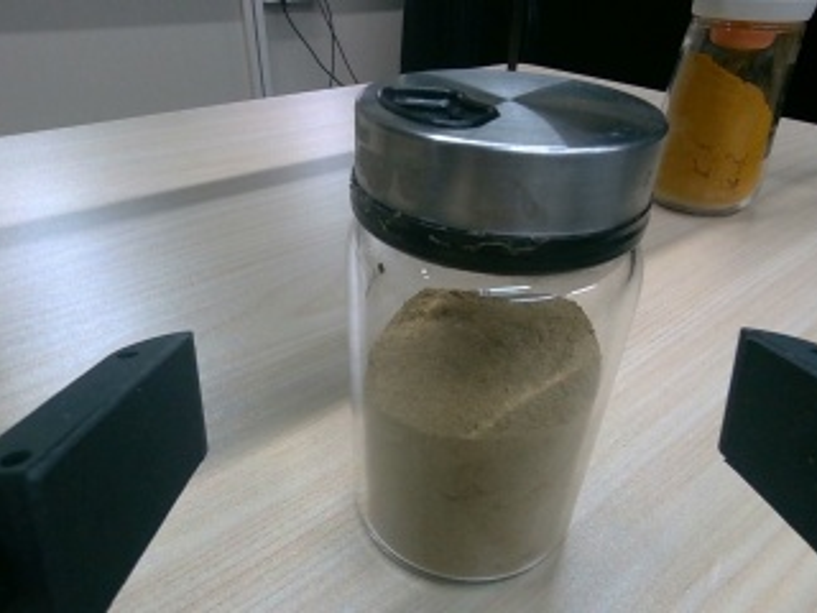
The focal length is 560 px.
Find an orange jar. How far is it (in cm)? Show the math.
Position in the image: (731, 108)
Edges: (670, 84), (778, 114)
Size in the image = sqrt((778 - 670)^2 + (114 - 84)^2) = 112 px
Real size ≈ 7.6 cm
Distance from the camera = focal length * real size / size in the image = 560 * 7.6 / 112 = 38.0 cm
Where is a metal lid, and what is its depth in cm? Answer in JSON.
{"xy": [511, 169], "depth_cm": 10.7}
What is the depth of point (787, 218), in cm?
42.6
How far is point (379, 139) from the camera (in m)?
0.115
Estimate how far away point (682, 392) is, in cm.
25.3
